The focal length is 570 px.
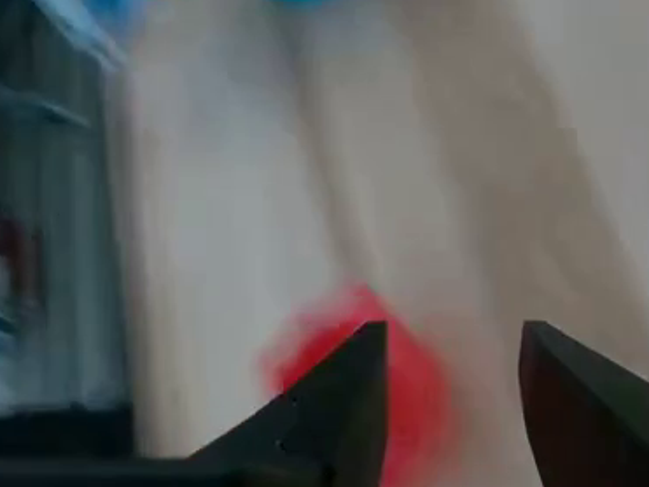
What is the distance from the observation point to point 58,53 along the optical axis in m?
0.43

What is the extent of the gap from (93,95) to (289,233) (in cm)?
20.5

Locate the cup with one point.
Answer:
[420, 402]

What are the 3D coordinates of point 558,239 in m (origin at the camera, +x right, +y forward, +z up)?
(0.075, 0.173, 0.001)

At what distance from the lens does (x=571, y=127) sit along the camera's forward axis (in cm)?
17.8

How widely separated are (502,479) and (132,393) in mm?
197

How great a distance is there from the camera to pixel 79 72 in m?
0.40

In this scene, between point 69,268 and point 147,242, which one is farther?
point 69,268

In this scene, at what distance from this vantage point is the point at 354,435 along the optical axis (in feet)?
0.23

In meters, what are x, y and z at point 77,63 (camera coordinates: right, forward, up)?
(-0.162, 0.404, 0.119)

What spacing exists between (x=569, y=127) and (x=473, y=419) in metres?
0.10

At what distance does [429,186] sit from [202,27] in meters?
0.18

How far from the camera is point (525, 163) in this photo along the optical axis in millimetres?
185

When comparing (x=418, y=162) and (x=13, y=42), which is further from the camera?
(x=13, y=42)

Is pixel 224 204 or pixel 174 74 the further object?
pixel 174 74

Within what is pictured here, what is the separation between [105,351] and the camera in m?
0.32

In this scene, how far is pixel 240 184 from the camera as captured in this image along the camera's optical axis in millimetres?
276

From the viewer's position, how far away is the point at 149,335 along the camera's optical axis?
0.30 m
